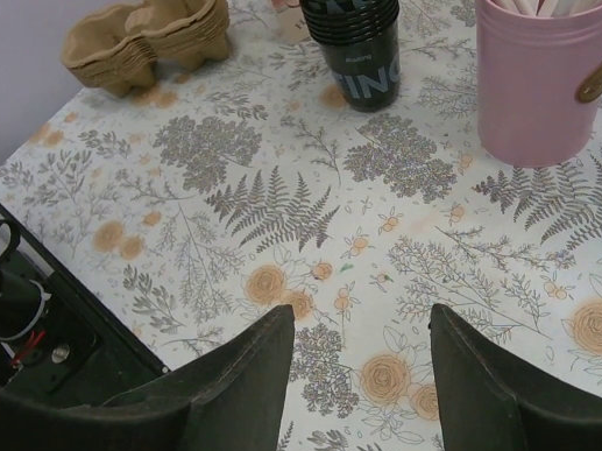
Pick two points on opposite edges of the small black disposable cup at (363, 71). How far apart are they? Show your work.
Real span ≈ 6.5 cm
Opposite edges: (334, 79), (398, 63)
Apparent span = √((398 - 334)² + (79 - 63)²) = 66 px
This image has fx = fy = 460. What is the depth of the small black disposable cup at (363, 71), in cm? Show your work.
Depth = focal length × real span / apparent span = 460 × 6.5 / 66 = 45.3 cm
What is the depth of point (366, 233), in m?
0.43
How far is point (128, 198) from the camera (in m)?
0.53
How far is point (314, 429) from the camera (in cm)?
36.5
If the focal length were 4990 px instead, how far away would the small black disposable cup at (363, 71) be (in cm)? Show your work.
Depth = focal length × real span / apparent span = 4990 × 6.5 / 66 = 491.4 cm
